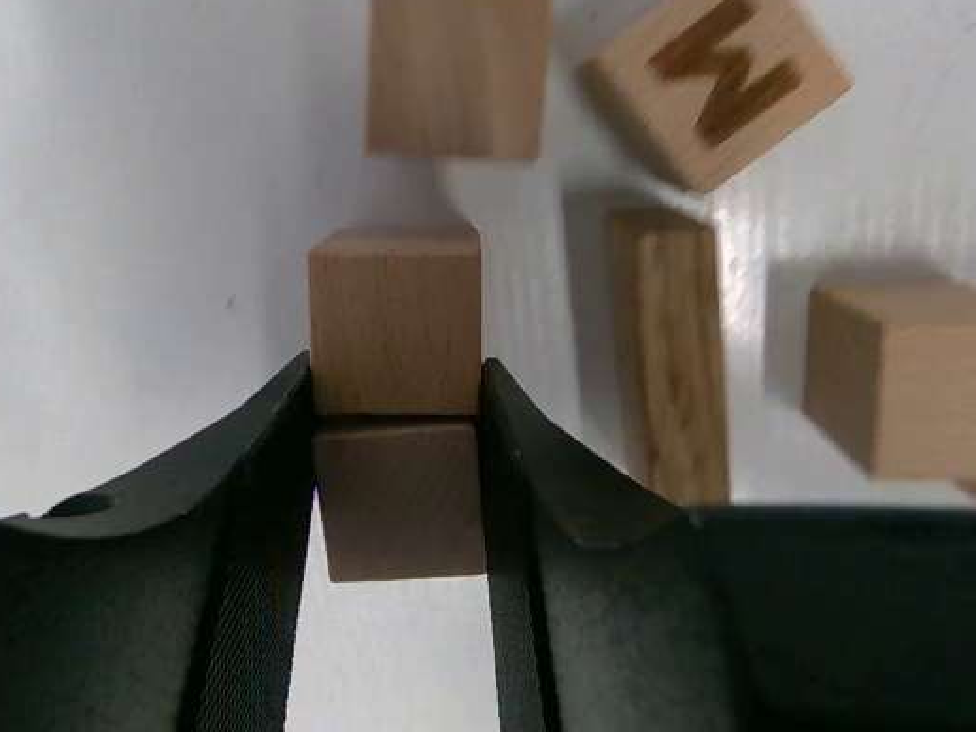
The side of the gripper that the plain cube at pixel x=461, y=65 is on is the right.
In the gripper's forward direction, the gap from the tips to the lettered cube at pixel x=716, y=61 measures 21 millimetres.
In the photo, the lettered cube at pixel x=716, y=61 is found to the right of the gripper.
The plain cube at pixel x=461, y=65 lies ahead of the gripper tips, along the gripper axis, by 23 millimetres.
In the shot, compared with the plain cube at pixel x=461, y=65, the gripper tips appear lower.
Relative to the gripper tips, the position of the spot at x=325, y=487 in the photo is lower.
